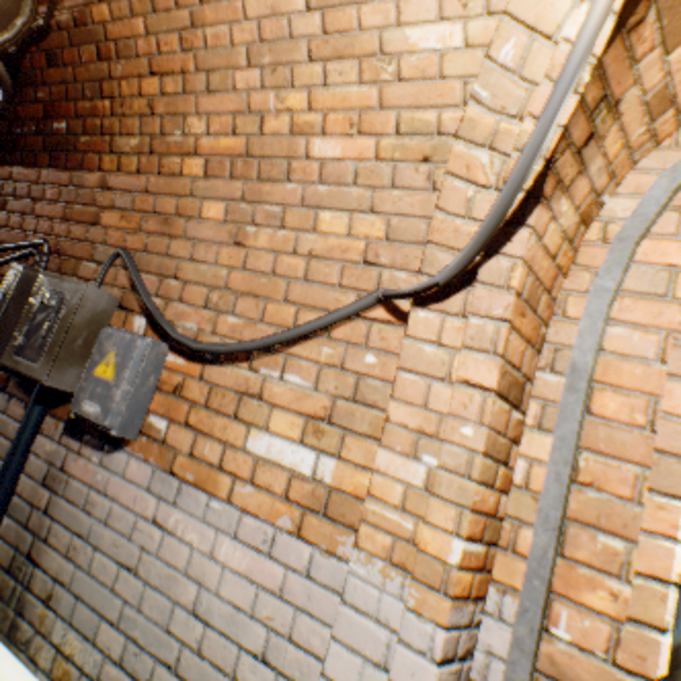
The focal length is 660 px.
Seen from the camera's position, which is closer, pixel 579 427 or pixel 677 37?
pixel 677 37

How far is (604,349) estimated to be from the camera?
6.94 feet

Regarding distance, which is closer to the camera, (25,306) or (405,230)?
(405,230)

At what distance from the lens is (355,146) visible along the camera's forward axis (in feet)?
7.61

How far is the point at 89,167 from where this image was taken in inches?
126

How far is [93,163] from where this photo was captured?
3.19 metres

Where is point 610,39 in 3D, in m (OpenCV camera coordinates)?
(0.69, -0.79, 1.66)

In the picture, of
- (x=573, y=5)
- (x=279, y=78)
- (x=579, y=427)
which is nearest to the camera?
(x=573, y=5)

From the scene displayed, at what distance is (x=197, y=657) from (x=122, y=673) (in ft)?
1.13

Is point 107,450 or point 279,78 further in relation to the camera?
point 107,450

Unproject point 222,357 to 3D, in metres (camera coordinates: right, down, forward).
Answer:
(-0.48, 0.05, 2.62)

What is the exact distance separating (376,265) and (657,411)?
0.92 metres

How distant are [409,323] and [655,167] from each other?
3.08ft

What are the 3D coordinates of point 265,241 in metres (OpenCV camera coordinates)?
(-0.31, -0.41, 2.58)

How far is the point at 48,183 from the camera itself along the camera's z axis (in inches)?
135

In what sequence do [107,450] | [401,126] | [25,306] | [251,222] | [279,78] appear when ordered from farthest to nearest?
[25,306] > [107,450] > [251,222] > [279,78] > [401,126]

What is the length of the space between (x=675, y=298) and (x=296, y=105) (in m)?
1.43

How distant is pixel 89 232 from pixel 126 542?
149 cm

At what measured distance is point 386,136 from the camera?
7.36 feet

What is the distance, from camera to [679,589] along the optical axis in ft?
16.4

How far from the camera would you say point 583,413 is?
2085 millimetres

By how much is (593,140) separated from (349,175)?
82 centimetres

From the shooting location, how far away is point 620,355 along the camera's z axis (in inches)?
82.3
